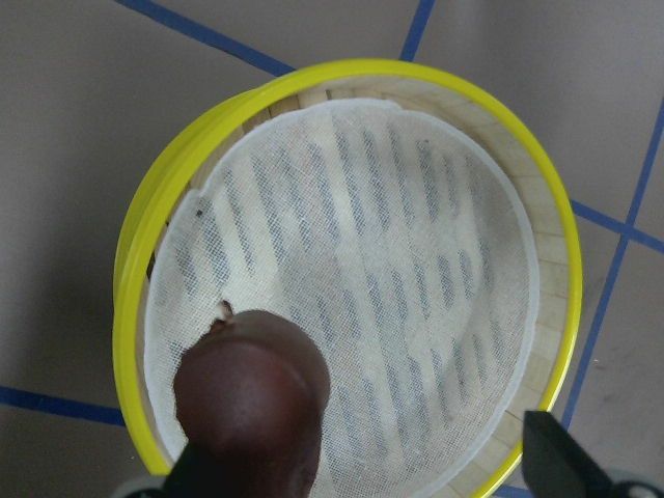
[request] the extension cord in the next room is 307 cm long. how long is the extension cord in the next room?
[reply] the extension cord is 307 cm long.
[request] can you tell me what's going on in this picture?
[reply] a gripper is over a round, yellow-rimmed container lined with a white patterned cloth, with a dark reddish-brown object in it, on a tiled surface with blue lines.
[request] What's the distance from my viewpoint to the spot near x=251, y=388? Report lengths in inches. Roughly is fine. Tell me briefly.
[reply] That's 5 in.
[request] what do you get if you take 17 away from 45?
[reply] taking 17 away from 45 leaves 28.
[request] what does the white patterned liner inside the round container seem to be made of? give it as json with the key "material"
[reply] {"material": "fabric"}
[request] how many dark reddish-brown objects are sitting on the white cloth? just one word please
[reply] one
